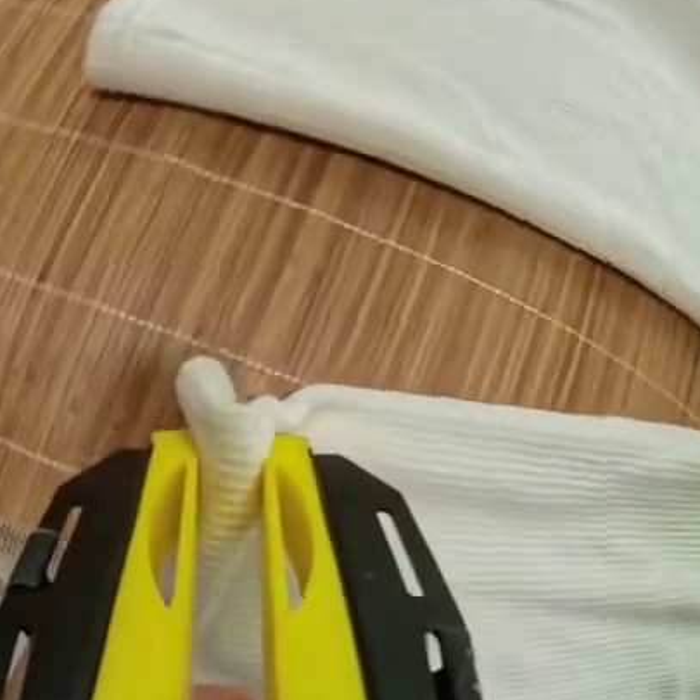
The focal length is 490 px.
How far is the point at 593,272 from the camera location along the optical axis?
0.719 feet

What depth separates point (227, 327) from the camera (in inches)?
7.09

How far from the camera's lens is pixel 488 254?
20.5cm

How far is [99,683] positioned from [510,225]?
0.711ft

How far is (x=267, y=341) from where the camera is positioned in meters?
0.183

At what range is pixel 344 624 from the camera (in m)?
0.072

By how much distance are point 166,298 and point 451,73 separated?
16.1cm

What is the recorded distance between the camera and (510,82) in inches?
8.38

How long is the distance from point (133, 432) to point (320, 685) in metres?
0.134

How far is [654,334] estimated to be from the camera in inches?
8.77

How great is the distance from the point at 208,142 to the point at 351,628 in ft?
0.602

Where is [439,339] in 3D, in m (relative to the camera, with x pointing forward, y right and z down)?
(0.196, 0.036, -0.005)

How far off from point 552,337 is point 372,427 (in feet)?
0.304

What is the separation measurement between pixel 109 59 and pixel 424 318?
0.165 metres

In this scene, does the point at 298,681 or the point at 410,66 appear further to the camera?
the point at 410,66

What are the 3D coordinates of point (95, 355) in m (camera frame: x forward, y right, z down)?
(0.167, -0.095, -0.001)

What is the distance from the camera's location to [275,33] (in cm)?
18.6

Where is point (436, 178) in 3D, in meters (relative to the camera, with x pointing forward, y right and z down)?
(0.202, 0.038, -0.071)

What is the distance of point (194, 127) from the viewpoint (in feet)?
0.612

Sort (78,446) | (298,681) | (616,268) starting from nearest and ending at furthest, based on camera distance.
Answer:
1. (298,681)
2. (78,446)
3. (616,268)

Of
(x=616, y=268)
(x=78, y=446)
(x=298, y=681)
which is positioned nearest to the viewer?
(x=298, y=681)

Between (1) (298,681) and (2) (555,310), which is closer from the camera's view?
(1) (298,681)

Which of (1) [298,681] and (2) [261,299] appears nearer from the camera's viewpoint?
(1) [298,681]
